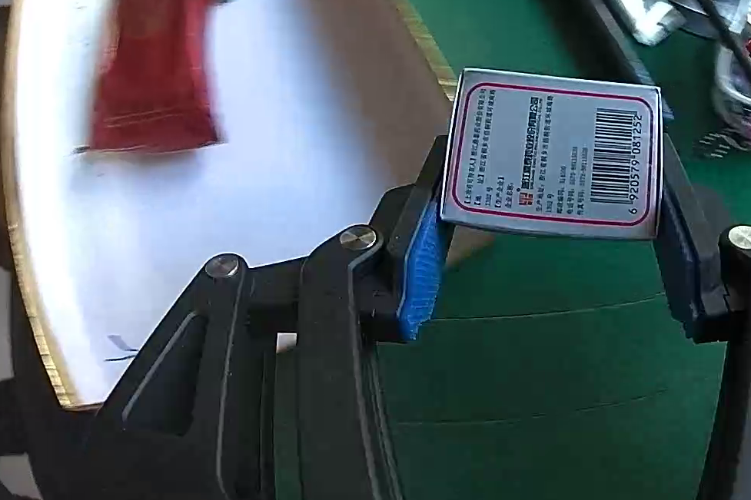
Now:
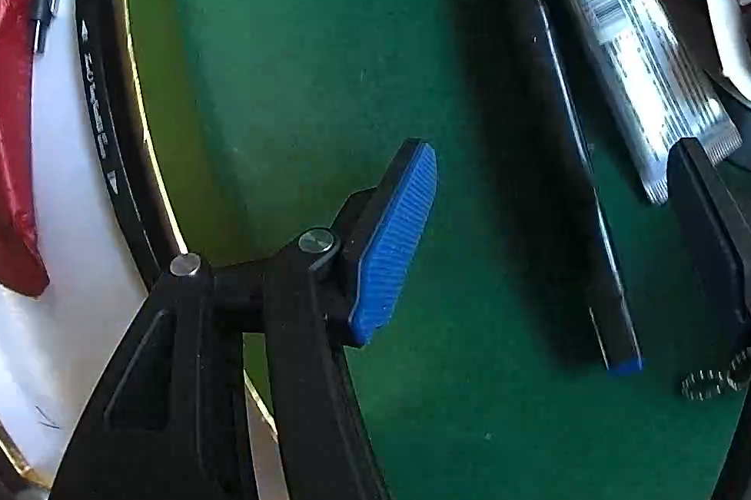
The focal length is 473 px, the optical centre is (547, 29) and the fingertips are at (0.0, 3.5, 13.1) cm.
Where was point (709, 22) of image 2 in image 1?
out of view
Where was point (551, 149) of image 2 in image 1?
[587, 22]
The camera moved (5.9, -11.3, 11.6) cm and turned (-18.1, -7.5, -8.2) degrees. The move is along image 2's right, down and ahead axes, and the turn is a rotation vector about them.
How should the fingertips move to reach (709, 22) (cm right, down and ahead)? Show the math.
In image 1: out of view, so can't triangulate
Depth ~ 13.7 cm
Right of the camera ~ 4.9 cm
Down from the camera ~ -0.2 cm
Offset = (right, down, depth) - fingertips = (4.9, -0.2, 13.7) - (0.0, 3.5, 13.1) = (4.9, -3.7, 0.6) cm
Would closing now pinch that exact spot? no
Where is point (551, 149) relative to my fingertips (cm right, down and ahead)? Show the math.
In image 1: (587, 22)
Lens distortion: small
Corrected for the turn = (587, 22) rotated by (18.1, 7.5, 8.2) degrees = (667, -124)
Disparity in y = -124 - 149 = -273 px
Pixels from centre = -124 - 29 = -153 px
Depth = (focal length * move down - pixels from centre * move ahead) / disparity = (473 * (-11.3) - (-153) * 11.6) / (-273) = (-5344.9 - (-1774.8)) / (-273) = -3570.1 / (-273) = 13.1 cm
Right of the camera = (x - centre x) * depth / focal length = (551 - 547) * 13.1 / 473 = 0.1 cm
Down from the camera = (y - centre y) * depth / focal length = (149 - 29) * 13.1 / 473 = 3.3 cm
Offset = (right, down, depth) - fingertips = (0.1, 3.3, 13.1) - (0.0, 3.5, 13.1) = (0.1, -0.2, 0.0) cm
Would closing now pinch that exact spot? yes
